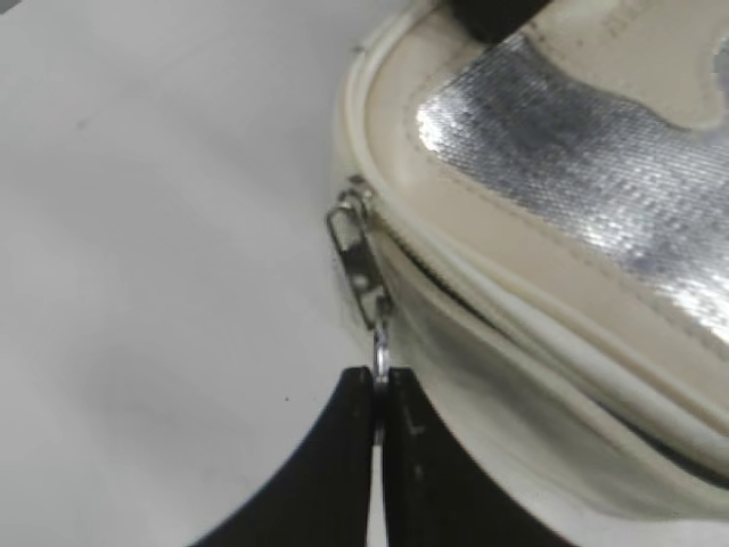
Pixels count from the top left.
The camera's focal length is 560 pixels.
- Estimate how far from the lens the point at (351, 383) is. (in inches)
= 4.2
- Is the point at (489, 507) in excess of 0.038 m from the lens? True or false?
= true
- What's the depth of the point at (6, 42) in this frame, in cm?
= 24.0
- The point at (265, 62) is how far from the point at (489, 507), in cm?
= 21.8
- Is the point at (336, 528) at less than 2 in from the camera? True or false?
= false
